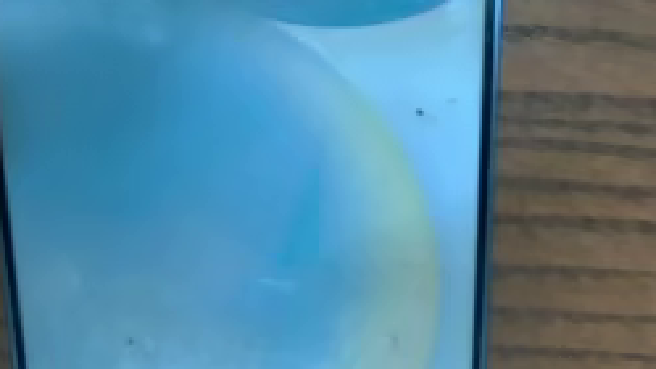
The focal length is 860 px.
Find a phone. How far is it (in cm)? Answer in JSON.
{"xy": [241, 14], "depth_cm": 12.4}
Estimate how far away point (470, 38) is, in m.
0.13
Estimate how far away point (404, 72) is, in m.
0.13
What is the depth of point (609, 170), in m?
0.14
